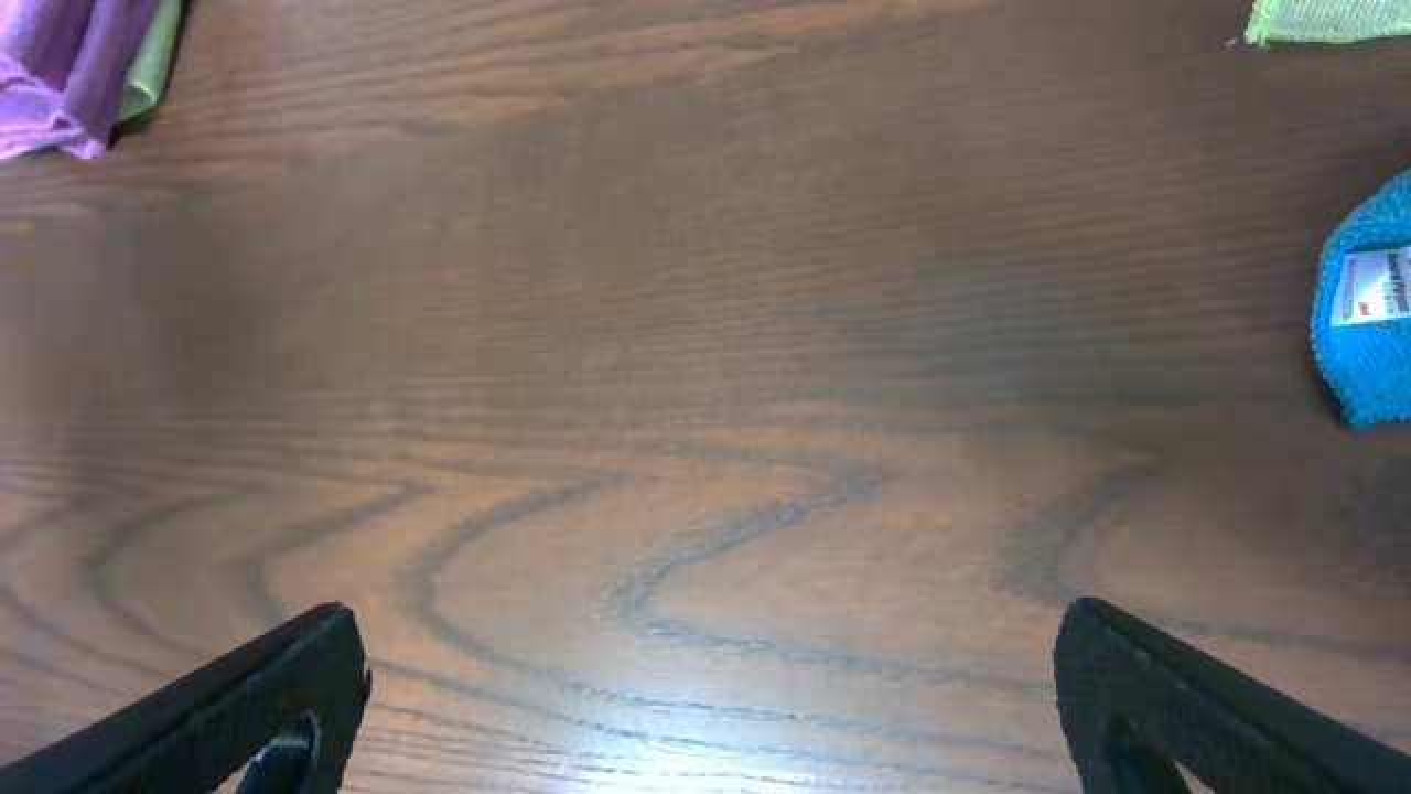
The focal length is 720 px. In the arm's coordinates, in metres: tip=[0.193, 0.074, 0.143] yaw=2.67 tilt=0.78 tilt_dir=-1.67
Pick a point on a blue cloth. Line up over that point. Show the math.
Blue cloth: pixel (1359, 351)
Spot straight below the gripper: (862, 625)
Gap right in the image ≈ 0.147 m
Gap up in the image ≈ 0.076 m
Image right, in the arm's axes = (cos(yaw), sin(yaw)) = (cos(2.67), sin(2.67)) = (-0.891, 0.454)
Image up, in the arm's axes = (-sin(yaw), cos(yaw)) = (-0.454, -0.891)
Move = gap right * image right + gap up * image up = 0.147 * (-0.891, 0.454) + 0.076 * (-0.454, -0.891) = (-0.165, -0.001) m
Goal = tip + move = (0.193, 0.074) + (-0.165, -0.001) = (0.028, 0.073) m
Length of the move = sqrt((-0.165)^2 + (-0.001)^2) = 0.165 m
Already lined up (within 0.02 m)? 0.165 >= 0.02, so no
